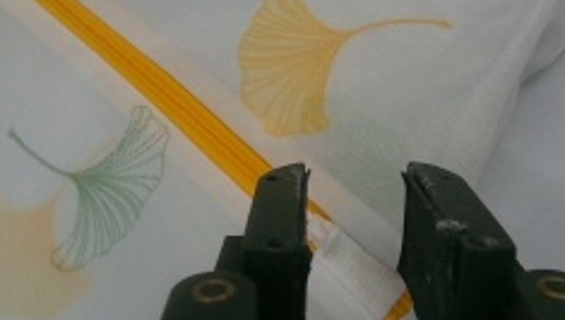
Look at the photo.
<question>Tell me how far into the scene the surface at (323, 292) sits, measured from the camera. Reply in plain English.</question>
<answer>The distance between the lens and the surface at (323, 292) is 12.7 centimetres.</answer>
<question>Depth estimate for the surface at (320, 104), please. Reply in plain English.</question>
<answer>The image puts the surface at (320, 104) at a depth of 15.7 centimetres.</answer>
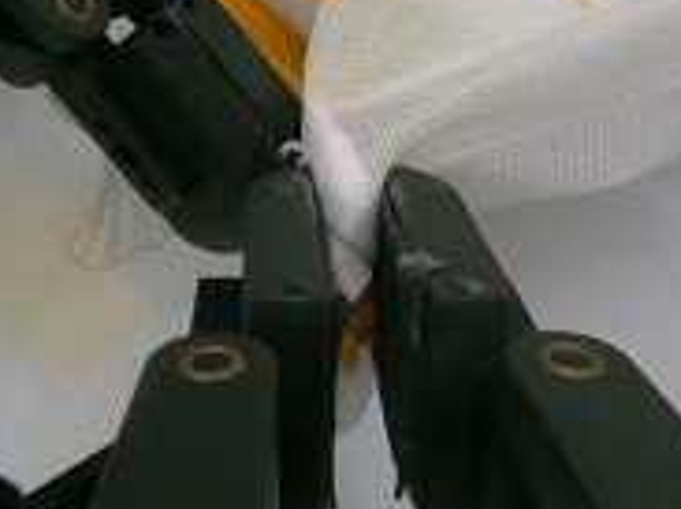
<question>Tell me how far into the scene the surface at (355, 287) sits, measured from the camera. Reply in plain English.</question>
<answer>The distance between the lens and the surface at (355, 287) is 9.7 centimetres.</answer>
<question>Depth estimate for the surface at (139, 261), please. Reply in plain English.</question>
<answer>The image puts the surface at (139, 261) at a depth of 17.5 centimetres.</answer>
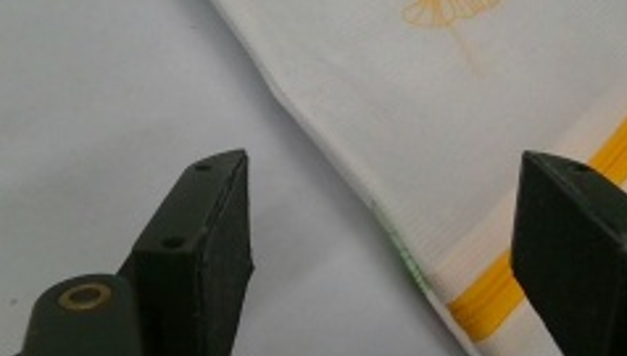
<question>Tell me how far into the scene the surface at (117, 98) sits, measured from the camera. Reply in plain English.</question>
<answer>The distance between the lens and the surface at (117, 98) is 13.7 centimetres.</answer>
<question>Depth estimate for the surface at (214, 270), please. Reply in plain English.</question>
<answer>The image puts the surface at (214, 270) at a depth of 8.2 centimetres.</answer>
